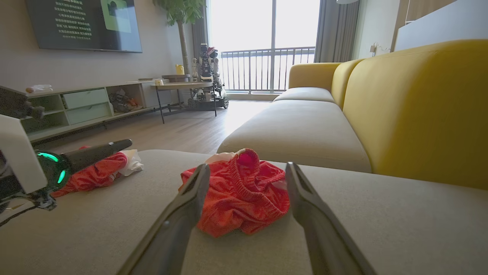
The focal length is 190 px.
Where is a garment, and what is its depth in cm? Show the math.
Location: (244, 194)
Opposite edges: (237, 151), (244, 233)
Apparent size = √((244 - 237)² + (233 - 151)²) = 82 px
Physical size ≈ 11.9 cm
Distance from the camera = focal length · physical size / apparent size = 190 · 11.9 / 82 = 27.6 cm
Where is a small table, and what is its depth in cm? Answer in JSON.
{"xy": [183, 86], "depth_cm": 237.8}
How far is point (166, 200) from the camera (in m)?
0.35
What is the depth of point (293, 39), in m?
3.60
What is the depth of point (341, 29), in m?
3.11
